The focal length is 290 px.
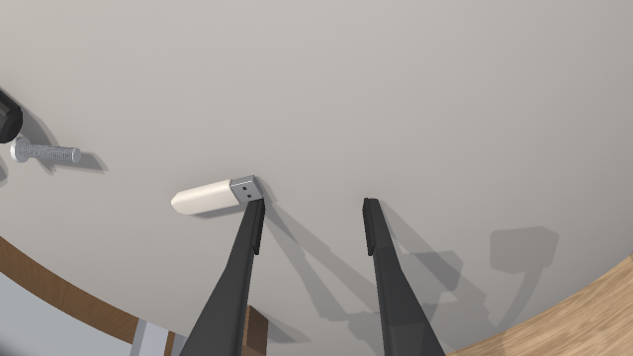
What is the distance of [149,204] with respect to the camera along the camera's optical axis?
151 mm

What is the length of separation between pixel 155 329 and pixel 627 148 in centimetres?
195.2

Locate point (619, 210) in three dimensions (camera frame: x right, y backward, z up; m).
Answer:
(0.290, -0.174, -0.031)

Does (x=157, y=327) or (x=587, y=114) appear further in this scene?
(x=157, y=327)

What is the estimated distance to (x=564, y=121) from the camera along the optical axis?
0.380 feet

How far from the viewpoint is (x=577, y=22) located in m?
0.081

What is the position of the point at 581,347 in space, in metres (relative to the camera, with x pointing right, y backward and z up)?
(0.387, -0.254, -0.248)

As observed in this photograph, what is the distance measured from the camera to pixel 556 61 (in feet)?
0.313

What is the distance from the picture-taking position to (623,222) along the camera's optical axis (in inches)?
7.48

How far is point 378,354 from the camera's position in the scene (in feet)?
1.215

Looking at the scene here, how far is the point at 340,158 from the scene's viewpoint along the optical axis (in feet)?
0.434

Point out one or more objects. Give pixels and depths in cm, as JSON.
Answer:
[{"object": "bolt", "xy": [43, 151], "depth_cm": 11.0}, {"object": "USB stick", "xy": [217, 196], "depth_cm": 13.7}]

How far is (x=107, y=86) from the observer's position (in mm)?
102

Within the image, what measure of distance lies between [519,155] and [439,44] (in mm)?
82

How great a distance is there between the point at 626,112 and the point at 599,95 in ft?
0.132

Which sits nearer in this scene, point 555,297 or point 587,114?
point 587,114

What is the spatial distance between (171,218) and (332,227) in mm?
95
